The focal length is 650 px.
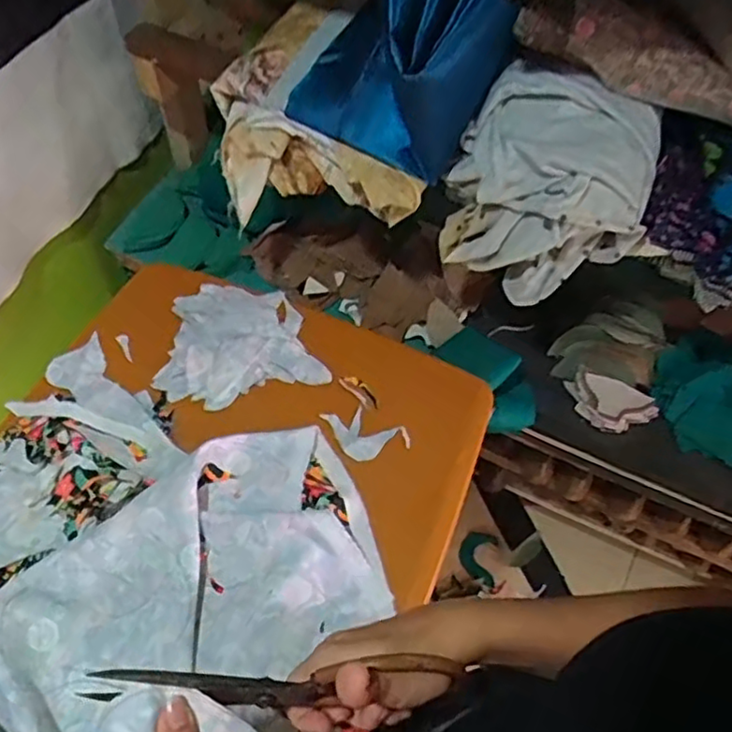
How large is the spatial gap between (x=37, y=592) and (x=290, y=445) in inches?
10.89

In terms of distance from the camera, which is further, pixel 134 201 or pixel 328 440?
pixel 134 201

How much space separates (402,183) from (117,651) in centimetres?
52.6

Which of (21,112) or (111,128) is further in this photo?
(111,128)

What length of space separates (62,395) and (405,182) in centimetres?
43.1

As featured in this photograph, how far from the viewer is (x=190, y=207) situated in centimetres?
105.2

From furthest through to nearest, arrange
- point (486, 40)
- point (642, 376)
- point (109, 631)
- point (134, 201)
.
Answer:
point (134, 201), point (642, 376), point (486, 40), point (109, 631)

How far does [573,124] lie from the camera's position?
64.4 centimetres

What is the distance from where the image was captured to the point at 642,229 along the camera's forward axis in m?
0.65

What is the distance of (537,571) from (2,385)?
1.08 metres

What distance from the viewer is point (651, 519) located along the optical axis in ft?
3.26

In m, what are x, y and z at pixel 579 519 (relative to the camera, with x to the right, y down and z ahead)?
(0.412, 0.298, 1.236)

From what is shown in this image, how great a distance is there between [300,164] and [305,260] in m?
0.21

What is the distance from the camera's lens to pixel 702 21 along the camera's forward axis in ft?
1.94

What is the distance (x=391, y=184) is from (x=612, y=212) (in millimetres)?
219

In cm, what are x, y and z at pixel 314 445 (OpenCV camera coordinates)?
(-5.6, 8.6, 68.7)

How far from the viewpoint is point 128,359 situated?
2.497ft

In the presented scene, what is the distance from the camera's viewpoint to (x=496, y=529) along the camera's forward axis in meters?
1.40

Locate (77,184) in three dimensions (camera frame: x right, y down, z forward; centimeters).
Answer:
(-43.1, -26.5, 99.5)

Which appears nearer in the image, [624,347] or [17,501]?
[17,501]

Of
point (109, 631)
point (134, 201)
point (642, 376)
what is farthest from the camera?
point (134, 201)

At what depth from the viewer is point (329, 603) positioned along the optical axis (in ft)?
1.91

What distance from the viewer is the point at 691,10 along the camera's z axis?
581 mm
